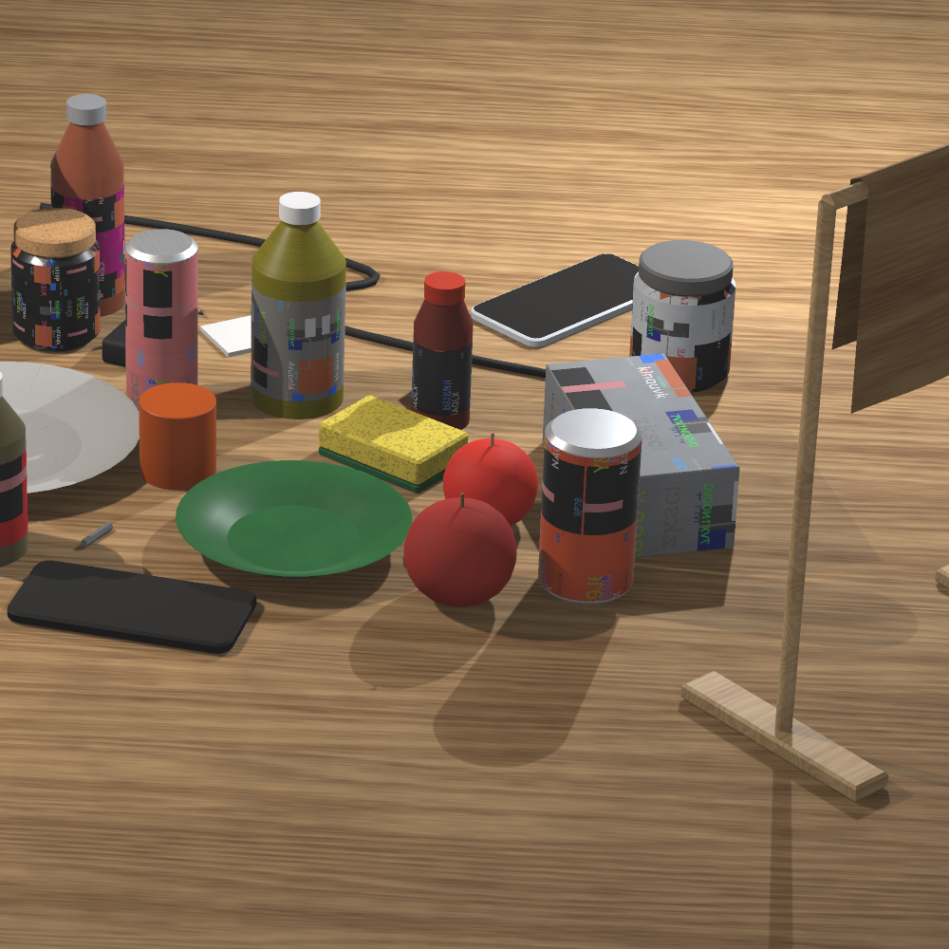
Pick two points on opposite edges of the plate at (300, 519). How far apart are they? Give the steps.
True size ≈ 16.4 cm
Edges: (176, 519), (411, 519)
Apparent size = 411 - 176 = 235 px
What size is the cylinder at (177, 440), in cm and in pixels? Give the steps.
True size ≈ 7.8 cm
Edges: (177, 382), (177, 489)
Apparent size = 489 - 382 = 107 px
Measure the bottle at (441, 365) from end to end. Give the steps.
True size ≈ 11.2 cm
Edges: (440, 422), (445, 272)
Apparent size = √((445 - 440)² + (422 - 272)²) = 150 px
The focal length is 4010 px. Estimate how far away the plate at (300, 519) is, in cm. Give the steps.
Distance = focal length · true size / apparent size = 4010 · 16.4 / 235 = 279.8 cm
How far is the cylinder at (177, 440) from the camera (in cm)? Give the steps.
Distance = focal length · true size / apparent size = 4010 · 7.8 / 107 = 292.3 cm
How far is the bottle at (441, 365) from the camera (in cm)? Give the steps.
Distance = focal length · true size / apparent size = 4010 · 11.2 / 150 = 299.4 cm
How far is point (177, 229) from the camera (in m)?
3.246
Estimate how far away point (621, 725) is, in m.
2.618
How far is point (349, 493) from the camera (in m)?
2.853
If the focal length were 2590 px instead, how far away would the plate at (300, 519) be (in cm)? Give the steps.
Distance = focal length · true size / apparent size = 2590 · 16.4 / 235 = 180.7 cm
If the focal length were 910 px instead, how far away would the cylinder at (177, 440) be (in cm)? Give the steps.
Distance = focal length · true size / apparent size = 910 · 7.8 / 107 = 66.3 cm
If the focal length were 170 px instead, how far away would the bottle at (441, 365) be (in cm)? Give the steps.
Distance = focal length · true size / apparent size = 170 · 11.2 / 150 = 12.7 cm
